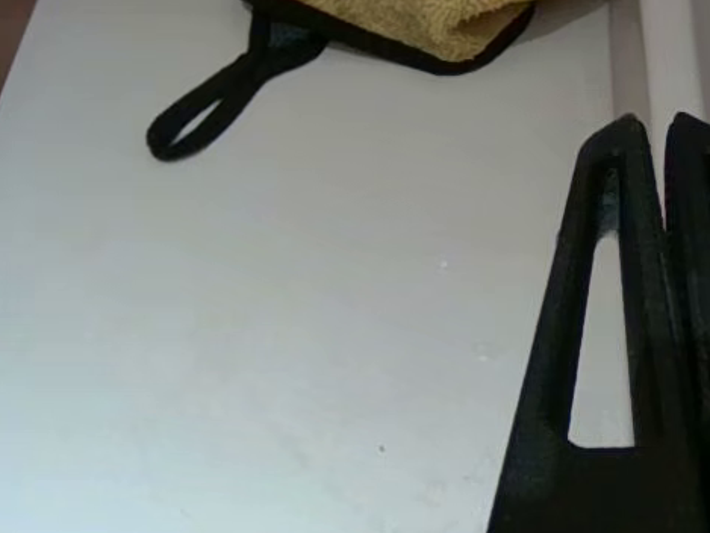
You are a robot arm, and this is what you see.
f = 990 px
Operator: Quick one: depth of the spot at (589,44)?
a) 211 millimetres
b) 342 millimetres
Robot: b)
Operator: What's the camera depth reading for the spot at (120,518)?
a) 574 millimetres
b) 139 millimetres
c) 283 millimetres
Robot: c)
Operator: Is the spot at (279,250) less than 800 millimetres away from where the picture was taken?
a) Yes
b) No
Robot: a)
Operator: Estimate depth: the spot at (32,294).
a) 180 millimetres
b) 325 millimetres
Robot: b)
Operator: Estimate how far from the lens the spot at (176,274) is.
a) 1535 millimetres
b) 320 millimetres
c) 3359 millimetres
d) 701 millimetres
Robot: b)
Operator: If you measured straight from the spot at (609,56) to the spot at (32,294) with a ruler, what would you get?
a) 442 millimetres
b) 203 millimetres
c) 300 millimetres
Robot: b)
